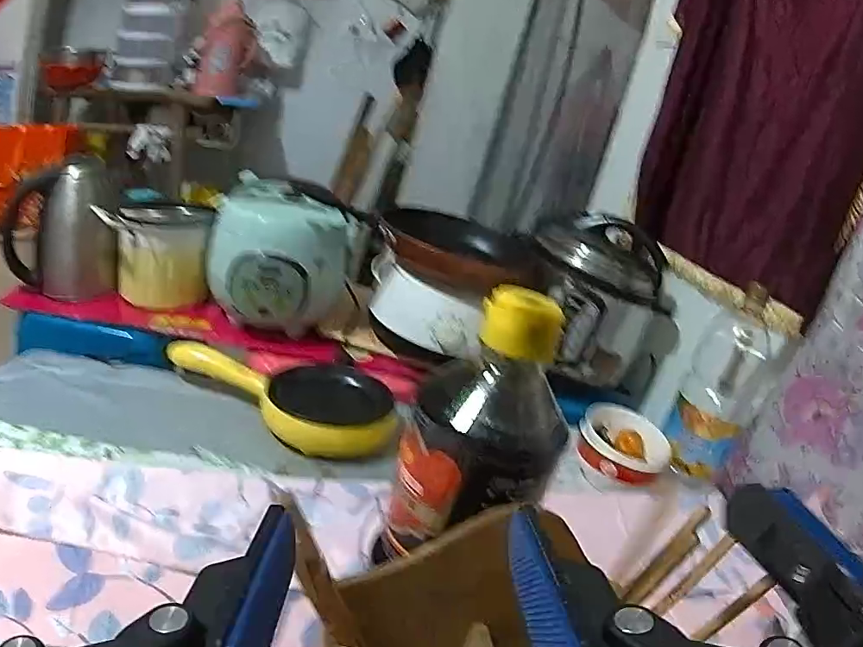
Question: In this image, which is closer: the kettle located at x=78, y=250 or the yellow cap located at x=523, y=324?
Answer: yellow cap

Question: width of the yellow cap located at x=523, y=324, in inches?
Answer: 1.3

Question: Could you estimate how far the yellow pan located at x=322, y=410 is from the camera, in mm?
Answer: 557

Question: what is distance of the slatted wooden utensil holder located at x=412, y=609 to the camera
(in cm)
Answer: 20.8

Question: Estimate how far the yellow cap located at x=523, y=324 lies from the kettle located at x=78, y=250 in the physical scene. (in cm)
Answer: 75.9

